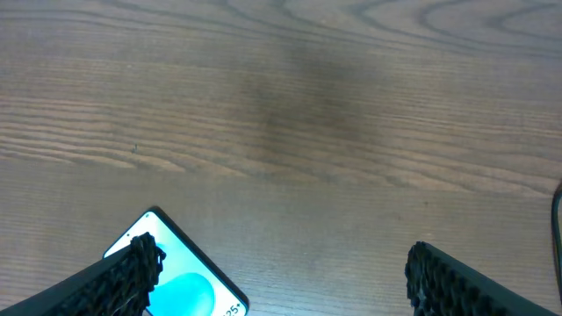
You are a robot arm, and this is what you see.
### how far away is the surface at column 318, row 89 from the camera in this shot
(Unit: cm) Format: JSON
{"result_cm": 37.2}

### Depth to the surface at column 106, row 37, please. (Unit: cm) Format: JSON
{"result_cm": 38.5}

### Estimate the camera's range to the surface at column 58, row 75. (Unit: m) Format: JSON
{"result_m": 0.369}

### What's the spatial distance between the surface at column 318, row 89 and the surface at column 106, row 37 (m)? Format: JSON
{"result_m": 0.297}

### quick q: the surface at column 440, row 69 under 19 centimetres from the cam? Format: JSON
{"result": false}

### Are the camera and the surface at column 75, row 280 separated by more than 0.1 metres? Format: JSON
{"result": false}

